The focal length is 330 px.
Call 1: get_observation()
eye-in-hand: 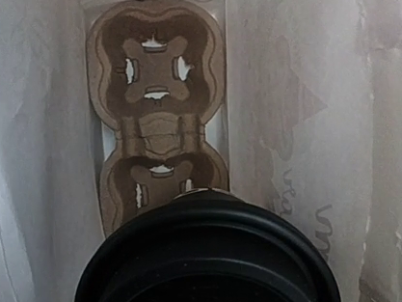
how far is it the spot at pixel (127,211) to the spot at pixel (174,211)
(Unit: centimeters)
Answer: 18.7 cm.
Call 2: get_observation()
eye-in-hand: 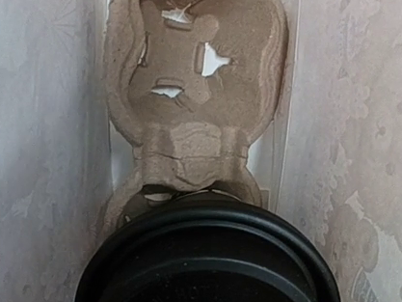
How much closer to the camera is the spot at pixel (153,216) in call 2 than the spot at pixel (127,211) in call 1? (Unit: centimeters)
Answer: 17.5 cm.
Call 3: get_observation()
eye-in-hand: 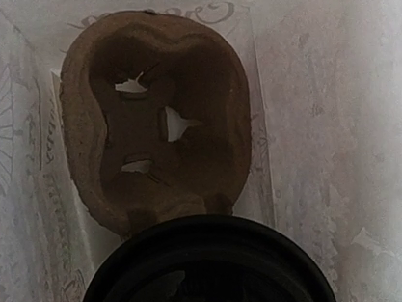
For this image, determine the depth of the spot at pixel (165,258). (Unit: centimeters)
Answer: 8.0 cm.
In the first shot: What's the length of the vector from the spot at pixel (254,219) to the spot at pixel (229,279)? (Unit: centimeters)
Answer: 1.9 cm.
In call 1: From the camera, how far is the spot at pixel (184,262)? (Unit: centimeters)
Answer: 7.5 cm.
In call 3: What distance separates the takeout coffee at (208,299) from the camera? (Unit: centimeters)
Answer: 8.0 cm.
